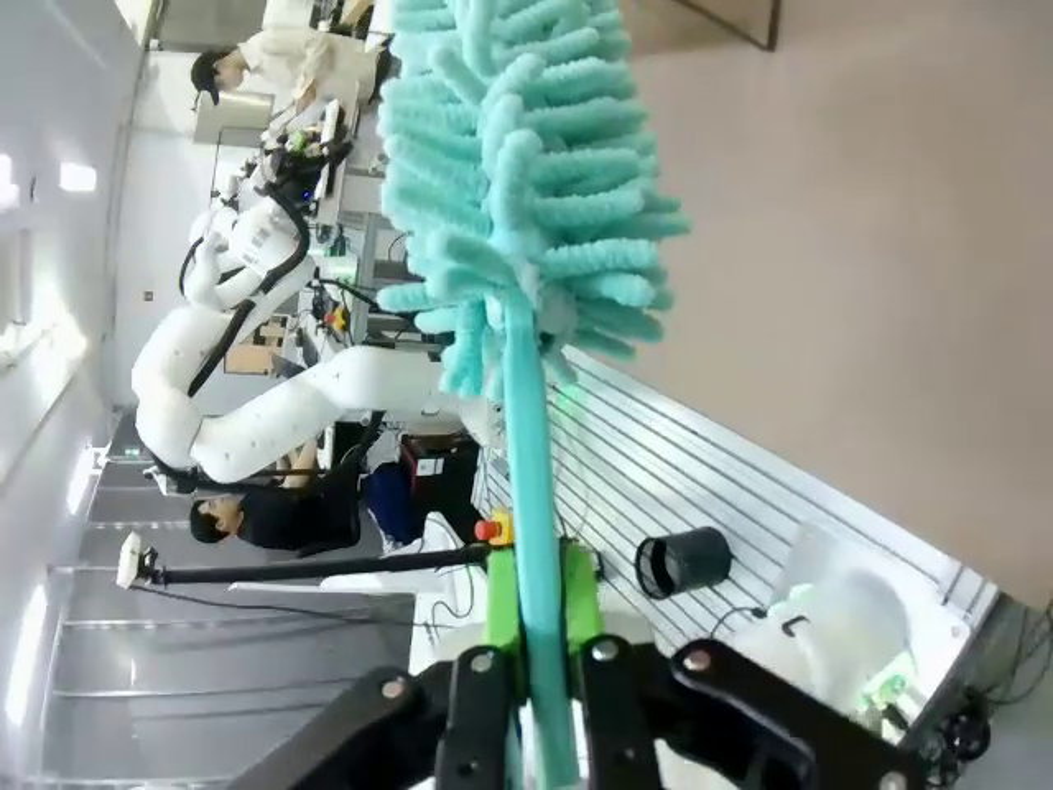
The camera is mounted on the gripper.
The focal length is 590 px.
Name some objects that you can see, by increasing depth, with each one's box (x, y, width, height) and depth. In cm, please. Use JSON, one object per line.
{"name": "black cup", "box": [635, 527, 97, 72], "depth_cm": 70.1}
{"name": "red emergency stop button", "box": [474, 520, 28, 21], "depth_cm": 112.8}

